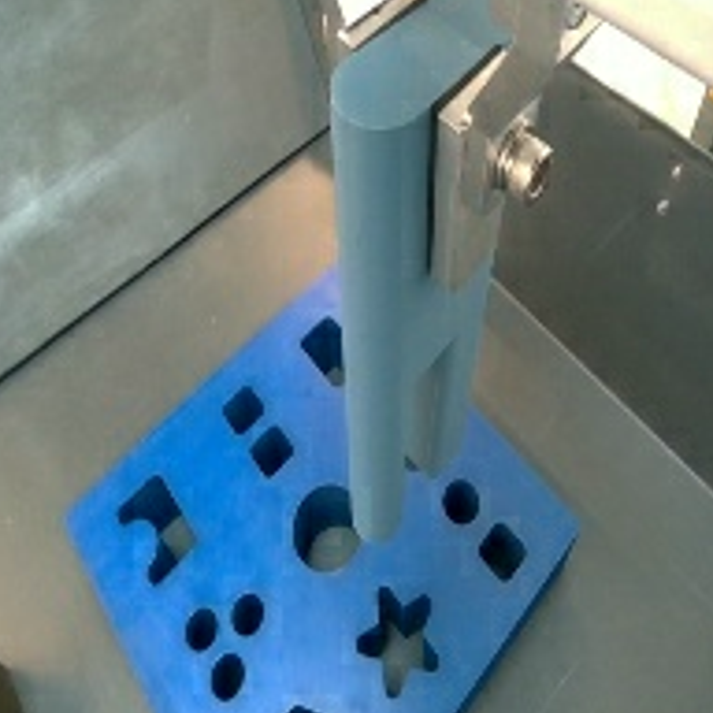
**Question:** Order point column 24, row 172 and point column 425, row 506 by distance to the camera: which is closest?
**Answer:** Point column 425, row 506

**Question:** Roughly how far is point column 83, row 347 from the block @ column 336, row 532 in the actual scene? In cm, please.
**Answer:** 25.0 cm

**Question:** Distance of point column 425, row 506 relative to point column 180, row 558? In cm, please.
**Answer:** 16.6 cm

